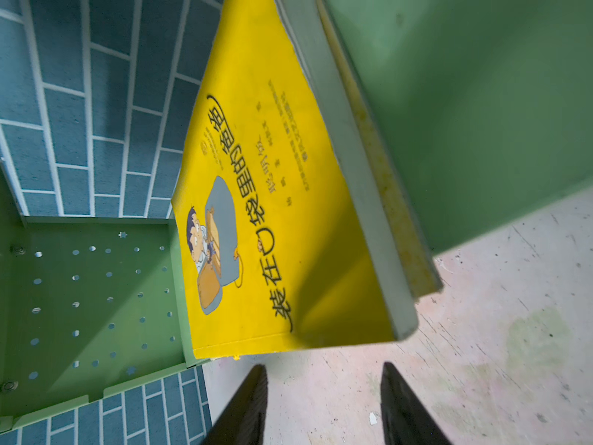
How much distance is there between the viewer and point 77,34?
11.58 inches

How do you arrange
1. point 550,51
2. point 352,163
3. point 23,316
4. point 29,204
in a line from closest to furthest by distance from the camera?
point 550,51
point 352,163
point 23,316
point 29,204

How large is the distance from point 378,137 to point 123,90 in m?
0.384

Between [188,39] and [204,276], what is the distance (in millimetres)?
281

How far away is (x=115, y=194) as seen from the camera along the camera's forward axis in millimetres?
488

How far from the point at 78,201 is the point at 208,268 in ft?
1.391

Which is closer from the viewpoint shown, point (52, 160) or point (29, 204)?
point (52, 160)

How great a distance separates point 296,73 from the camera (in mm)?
97

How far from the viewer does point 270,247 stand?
0.120 metres

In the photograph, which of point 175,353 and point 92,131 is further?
point 92,131

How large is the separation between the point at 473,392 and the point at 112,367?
1.183ft

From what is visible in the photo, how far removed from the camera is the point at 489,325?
164 mm

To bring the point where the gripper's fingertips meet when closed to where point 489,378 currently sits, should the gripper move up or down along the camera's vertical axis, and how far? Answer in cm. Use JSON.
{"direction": "down", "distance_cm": 5.0}

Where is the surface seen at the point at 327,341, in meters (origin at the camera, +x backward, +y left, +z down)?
(-0.090, -0.012, 0.041)

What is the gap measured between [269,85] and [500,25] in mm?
82

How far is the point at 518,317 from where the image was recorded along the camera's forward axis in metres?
0.151

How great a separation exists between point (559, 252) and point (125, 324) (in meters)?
0.420

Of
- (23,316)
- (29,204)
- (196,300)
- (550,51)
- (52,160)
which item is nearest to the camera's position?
(550,51)

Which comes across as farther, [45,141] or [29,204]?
[29,204]

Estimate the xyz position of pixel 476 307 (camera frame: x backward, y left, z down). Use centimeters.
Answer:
(-17.1, -13.3, 5.9)

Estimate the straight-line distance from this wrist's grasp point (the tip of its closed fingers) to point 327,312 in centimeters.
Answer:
2.4

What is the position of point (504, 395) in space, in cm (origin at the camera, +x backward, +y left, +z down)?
(-15.6, -14.4, 11.2)

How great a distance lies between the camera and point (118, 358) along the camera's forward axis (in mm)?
301

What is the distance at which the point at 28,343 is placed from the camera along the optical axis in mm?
273

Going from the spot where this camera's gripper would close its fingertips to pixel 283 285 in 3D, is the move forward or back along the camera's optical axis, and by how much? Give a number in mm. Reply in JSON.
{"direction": "forward", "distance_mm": 20}

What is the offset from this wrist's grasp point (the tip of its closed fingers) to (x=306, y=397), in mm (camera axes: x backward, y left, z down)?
(-239, -7, 168)

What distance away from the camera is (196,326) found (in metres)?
0.224
